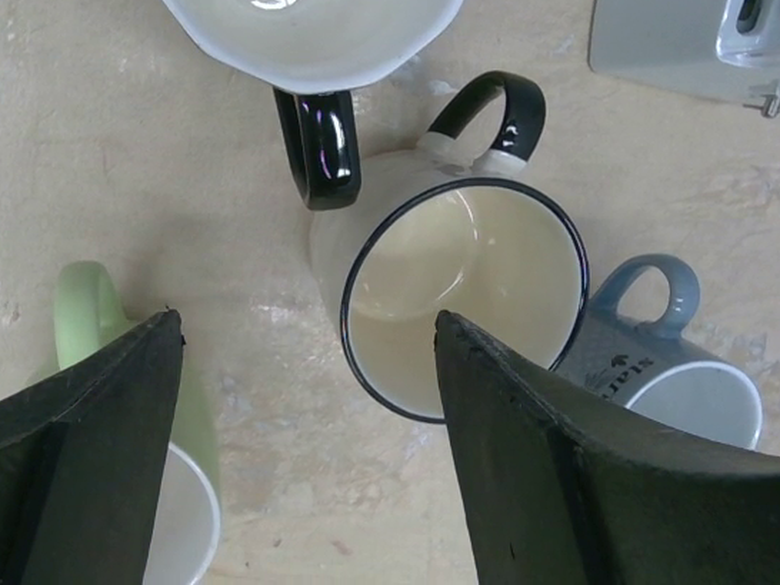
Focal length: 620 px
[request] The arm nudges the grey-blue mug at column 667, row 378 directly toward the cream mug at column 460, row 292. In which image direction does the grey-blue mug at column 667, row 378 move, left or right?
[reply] left
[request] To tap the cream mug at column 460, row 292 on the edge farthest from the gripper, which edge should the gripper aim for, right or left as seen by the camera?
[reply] right
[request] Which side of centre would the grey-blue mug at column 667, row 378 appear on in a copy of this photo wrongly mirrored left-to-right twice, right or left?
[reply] right
